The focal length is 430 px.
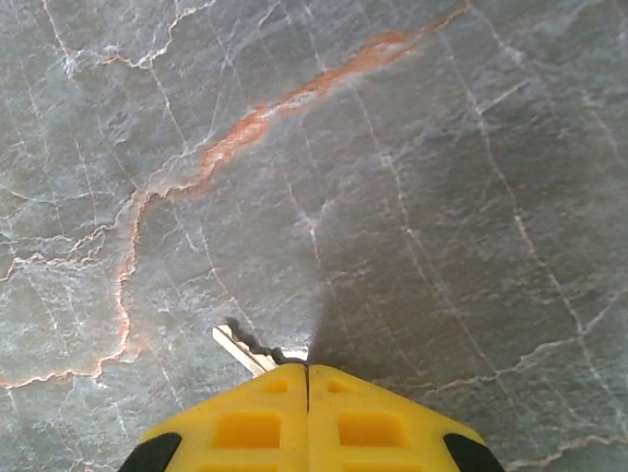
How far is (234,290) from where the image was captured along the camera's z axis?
0.334 ft

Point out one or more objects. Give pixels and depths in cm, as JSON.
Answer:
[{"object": "key", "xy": [239, 347], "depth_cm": 10.4}]

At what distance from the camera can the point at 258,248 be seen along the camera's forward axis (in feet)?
0.321

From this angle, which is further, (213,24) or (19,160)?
(19,160)

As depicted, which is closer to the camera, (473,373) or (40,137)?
(473,373)

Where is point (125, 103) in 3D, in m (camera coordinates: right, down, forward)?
(-0.047, -0.033, 0.105)

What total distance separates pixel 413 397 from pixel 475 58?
0.222 feet

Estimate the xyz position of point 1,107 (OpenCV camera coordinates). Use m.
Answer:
(-0.091, -0.037, 0.122)

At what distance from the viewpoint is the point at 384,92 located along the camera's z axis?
8.3cm

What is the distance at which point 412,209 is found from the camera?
84 mm

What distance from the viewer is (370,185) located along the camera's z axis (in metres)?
0.086

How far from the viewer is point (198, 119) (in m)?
0.098

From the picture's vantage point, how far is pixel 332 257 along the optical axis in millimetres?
92

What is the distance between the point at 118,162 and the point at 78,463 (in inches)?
3.74

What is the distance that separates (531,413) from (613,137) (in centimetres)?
5.2

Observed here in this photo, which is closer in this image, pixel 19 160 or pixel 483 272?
pixel 483 272

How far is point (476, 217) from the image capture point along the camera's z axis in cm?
8.0
